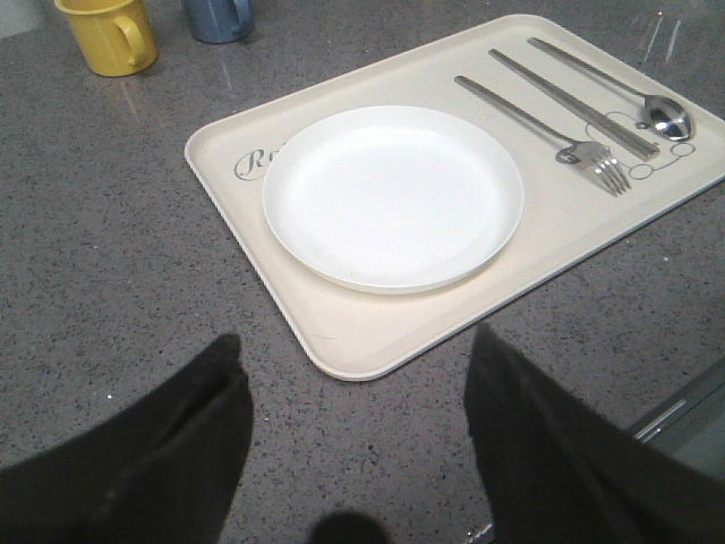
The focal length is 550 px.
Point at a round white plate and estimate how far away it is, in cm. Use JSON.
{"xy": [391, 196], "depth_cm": 40.7}
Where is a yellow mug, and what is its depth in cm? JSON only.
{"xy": [108, 33], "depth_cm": 48.9}
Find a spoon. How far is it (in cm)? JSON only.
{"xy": [656, 110], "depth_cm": 45.5}
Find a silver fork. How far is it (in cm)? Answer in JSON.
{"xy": [587, 150], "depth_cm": 42.9}
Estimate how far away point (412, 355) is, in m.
0.315
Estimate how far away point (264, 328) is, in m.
0.340
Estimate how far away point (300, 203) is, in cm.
40.5
